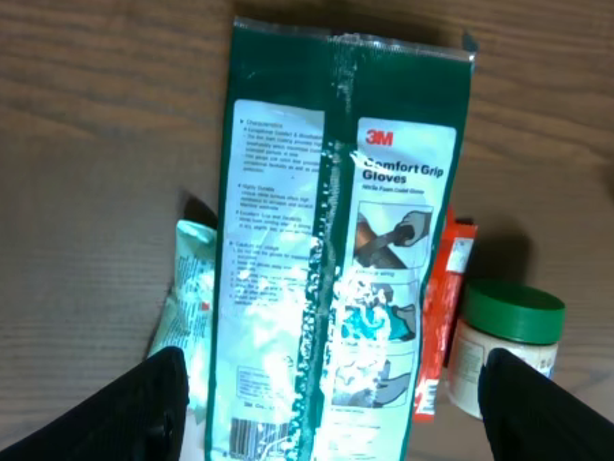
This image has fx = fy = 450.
How long is a straight line from the fingertips to the jar at pixel column 510, row 319 (m)? Answer: about 0.22 m
